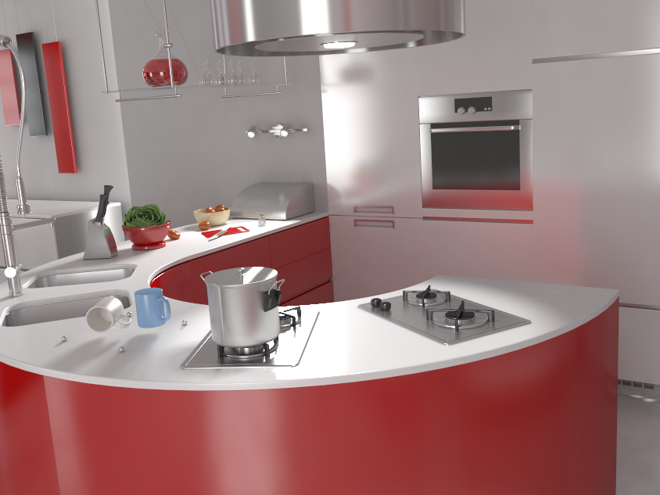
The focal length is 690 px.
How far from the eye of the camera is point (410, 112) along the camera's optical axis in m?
3.70

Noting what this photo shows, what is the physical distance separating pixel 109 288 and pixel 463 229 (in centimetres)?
190

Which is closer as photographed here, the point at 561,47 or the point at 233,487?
the point at 233,487

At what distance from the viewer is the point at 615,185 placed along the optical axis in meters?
3.24

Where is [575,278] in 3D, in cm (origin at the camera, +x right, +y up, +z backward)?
(121, -15, -343)

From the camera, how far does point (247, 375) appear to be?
1655mm

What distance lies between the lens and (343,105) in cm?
390

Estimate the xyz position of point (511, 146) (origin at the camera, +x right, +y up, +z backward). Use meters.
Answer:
(0.91, 0.50, -3.46)

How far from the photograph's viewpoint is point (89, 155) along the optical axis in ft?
17.6

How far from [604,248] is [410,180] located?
1052 mm

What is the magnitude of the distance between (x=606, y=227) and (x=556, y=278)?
0.36 meters

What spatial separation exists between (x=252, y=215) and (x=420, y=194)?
97cm

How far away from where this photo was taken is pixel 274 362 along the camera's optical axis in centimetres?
172

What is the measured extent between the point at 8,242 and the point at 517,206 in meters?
2.34

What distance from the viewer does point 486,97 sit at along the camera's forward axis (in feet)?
11.4

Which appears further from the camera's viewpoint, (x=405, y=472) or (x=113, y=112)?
(x=113, y=112)

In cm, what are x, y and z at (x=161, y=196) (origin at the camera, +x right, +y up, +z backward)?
(-116, 35, -477)

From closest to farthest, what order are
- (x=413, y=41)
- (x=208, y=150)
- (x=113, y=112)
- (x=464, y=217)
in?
(x=413, y=41) < (x=464, y=217) < (x=208, y=150) < (x=113, y=112)

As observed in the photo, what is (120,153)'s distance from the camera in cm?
519

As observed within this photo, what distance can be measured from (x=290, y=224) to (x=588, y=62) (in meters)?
1.69

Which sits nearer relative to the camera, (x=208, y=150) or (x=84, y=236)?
(x=208, y=150)

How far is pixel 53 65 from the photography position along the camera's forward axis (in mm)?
5296

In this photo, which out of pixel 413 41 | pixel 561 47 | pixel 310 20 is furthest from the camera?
pixel 561 47
